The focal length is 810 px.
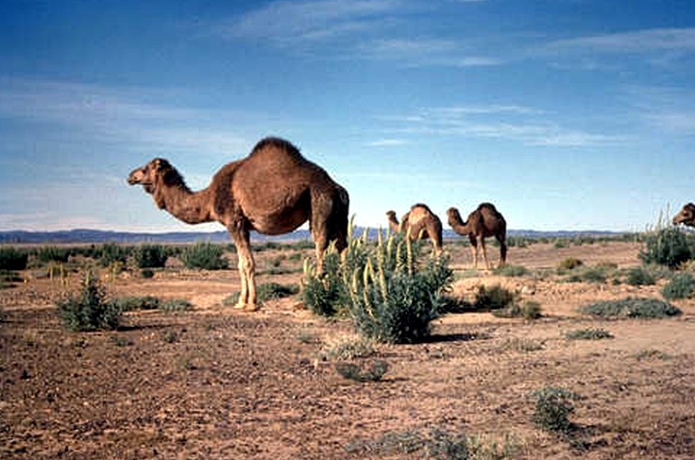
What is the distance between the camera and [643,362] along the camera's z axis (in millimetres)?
10734

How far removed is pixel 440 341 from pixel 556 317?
4.57 meters

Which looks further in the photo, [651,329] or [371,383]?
[651,329]

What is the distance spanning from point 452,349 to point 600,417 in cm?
471

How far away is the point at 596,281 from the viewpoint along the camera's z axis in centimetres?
2480

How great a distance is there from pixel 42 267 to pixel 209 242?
387 inches

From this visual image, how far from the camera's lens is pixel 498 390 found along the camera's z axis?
910cm

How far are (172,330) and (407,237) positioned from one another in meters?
4.95

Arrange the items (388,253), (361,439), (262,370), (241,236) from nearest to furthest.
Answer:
(361,439), (262,370), (388,253), (241,236)

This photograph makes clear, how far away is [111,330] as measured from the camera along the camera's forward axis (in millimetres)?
15478

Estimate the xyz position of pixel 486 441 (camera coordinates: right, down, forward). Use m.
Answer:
(1.15, 1.75, 6.72)

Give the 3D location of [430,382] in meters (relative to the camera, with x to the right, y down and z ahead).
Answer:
(0.99, 1.82, 9.77)

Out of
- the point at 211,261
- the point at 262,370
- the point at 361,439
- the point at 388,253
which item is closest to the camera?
the point at 361,439

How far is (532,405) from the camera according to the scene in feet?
26.8

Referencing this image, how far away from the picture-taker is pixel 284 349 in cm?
1276

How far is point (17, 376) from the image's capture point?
10438 mm

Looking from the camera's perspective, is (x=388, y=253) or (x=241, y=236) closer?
(x=388, y=253)

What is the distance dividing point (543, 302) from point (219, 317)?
25.6 feet

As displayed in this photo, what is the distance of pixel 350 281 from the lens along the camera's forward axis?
15492 mm

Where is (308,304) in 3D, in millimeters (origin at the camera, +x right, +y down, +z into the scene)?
(-841, 1600, 17473)

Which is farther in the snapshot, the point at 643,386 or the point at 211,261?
the point at 211,261

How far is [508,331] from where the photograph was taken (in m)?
14.8

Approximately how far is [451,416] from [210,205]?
12.3m
